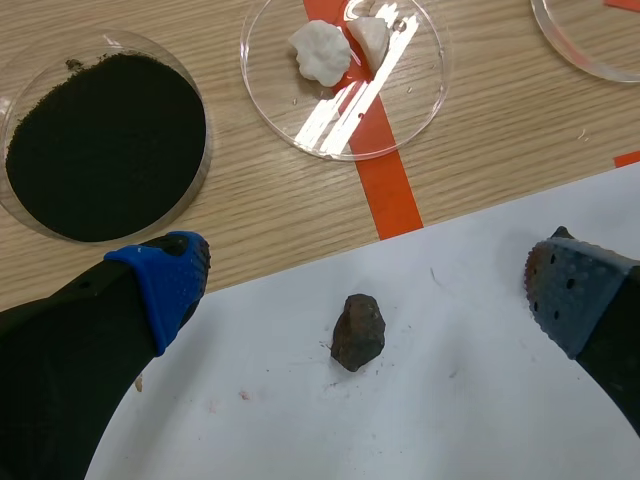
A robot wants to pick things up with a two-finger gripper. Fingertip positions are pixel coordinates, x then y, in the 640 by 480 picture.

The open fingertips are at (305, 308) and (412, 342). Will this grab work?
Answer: Yes

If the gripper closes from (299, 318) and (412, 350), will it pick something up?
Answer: Yes

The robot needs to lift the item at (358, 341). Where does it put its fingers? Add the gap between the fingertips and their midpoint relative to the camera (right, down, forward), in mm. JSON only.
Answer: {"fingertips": [[309, 317], [404, 344]], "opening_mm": 40, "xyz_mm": [14, 34, 158]}

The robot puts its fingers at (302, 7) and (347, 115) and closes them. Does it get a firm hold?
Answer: Yes

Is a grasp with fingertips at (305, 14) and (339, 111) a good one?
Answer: Yes

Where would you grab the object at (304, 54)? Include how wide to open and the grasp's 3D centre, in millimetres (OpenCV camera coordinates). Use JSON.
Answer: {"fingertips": [[299, 2], [343, 125]], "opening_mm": 60, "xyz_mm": [-1, -81, 172]}

